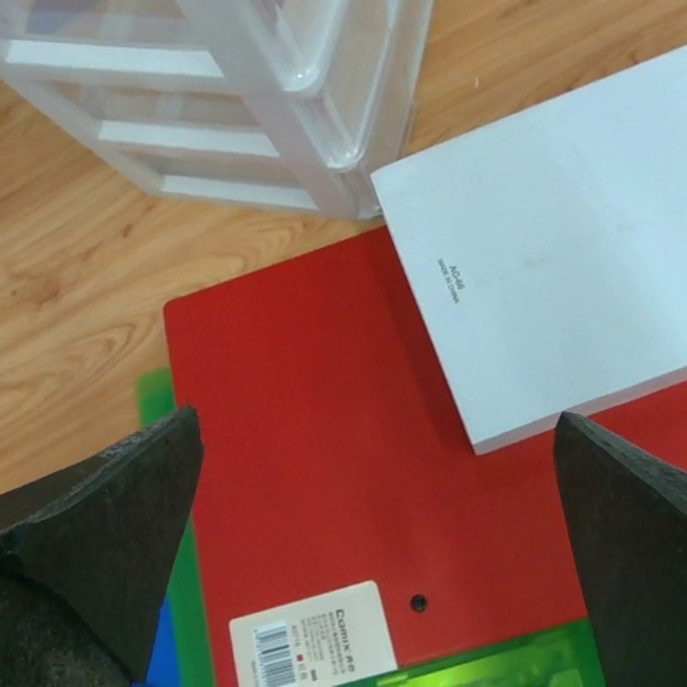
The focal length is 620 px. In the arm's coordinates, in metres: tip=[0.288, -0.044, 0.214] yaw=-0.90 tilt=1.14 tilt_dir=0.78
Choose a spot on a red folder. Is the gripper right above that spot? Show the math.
Red folder: at (322, 474)
Spot straight below the gripper: (453, 463)
Error right in the picture ≈ -0.070 m
Error up in the picture ≈ -0.006 m
Picture right, in the arm's axes = (cos(yaw), sin(yaw)) = (cos(-0.90), sin(-0.90)) = (0.622, -0.783)
Picture up, in the arm's axes = (-sin(yaw), cos(yaw)) = (0.783, 0.622)
Move = error right · picture right + error up · picture up = -0.070 · (0.622, -0.783) + (-0.006) · (0.783, 0.622) = (-0.048, 0.051) m
New position = tip + move = (0.288, -0.044) + (-0.048, 0.051) = (0.240, 0.007) m
Distance to move = √((-0.048)² + 0.051²) = 0.070 m
Lined up (within 0.02 m)? 0.070 ≥ 0.02, so no
